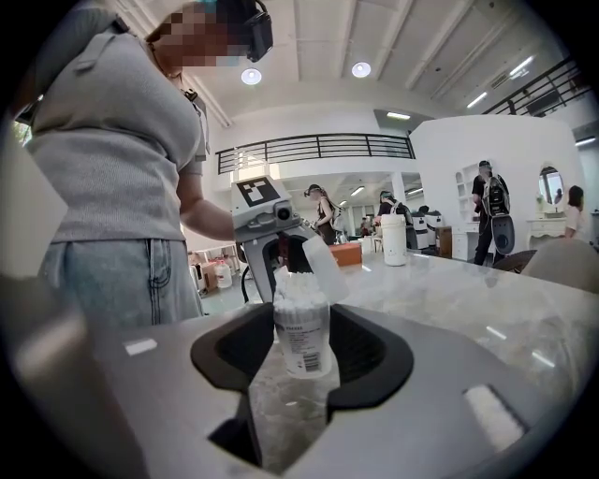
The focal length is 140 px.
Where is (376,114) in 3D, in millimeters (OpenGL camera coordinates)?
(2714, 4425, -3886)

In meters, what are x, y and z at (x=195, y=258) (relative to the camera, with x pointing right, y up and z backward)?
(-2.252, -0.505, -2.502)

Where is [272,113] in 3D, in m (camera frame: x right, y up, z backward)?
(-0.965, 3.876, -3.639)

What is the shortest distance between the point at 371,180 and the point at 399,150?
1.403m

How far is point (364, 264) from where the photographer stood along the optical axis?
54.6 centimetres

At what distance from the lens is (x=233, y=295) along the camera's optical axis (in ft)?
7.128

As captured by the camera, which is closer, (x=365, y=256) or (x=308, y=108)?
(x=365, y=256)

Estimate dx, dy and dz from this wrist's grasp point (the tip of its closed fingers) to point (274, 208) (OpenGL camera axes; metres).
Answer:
(-0.034, 0.091, -0.093)

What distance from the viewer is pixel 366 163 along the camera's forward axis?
11.497 ft

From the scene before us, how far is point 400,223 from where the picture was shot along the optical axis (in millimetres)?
428

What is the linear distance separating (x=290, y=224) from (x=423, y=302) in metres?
0.299

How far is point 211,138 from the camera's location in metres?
3.314

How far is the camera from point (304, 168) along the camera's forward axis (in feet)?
11.722

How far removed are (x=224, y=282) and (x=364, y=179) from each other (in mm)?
4734

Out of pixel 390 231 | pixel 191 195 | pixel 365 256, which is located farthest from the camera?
pixel 365 256

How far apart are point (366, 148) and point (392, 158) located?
0.838 m

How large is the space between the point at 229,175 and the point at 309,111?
317.8 centimetres

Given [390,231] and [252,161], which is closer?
[390,231]

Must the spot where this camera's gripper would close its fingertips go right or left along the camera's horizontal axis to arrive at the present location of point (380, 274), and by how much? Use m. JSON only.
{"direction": "right", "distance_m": 0.254}

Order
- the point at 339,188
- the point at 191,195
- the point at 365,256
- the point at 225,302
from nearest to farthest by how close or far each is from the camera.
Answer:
the point at 191,195 → the point at 365,256 → the point at 225,302 → the point at 339,188

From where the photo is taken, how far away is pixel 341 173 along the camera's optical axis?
11.836ft

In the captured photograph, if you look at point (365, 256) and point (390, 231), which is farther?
point (365, 256)

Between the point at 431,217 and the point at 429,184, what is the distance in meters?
1.192

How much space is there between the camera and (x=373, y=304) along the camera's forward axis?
25.1 cm

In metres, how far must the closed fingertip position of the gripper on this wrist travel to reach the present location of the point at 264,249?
0.094

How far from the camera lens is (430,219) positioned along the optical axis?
269.0 cm

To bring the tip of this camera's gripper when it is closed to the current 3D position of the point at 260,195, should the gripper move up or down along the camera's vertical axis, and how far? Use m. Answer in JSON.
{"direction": "up", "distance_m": 0.112}
